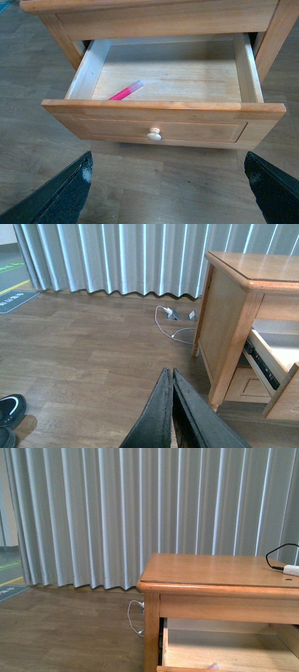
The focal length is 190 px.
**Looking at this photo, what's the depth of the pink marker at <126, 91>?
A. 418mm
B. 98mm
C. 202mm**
A. 418mm

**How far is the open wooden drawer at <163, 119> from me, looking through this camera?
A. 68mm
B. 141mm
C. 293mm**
C. 293mm

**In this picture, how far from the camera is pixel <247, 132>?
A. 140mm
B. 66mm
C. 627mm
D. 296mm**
D. 296mm

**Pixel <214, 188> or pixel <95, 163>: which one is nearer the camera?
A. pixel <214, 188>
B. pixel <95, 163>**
A. pixel <214, 188>

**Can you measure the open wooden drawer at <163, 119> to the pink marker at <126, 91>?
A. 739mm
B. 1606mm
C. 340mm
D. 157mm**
D. 157mm

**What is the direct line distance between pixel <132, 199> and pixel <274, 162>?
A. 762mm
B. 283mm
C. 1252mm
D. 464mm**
D. 464mm

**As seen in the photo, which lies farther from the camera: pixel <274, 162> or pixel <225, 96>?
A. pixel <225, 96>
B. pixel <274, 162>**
B. pixel <274, 162>

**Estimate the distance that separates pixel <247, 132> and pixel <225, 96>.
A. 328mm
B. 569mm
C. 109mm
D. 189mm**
C. 109mm

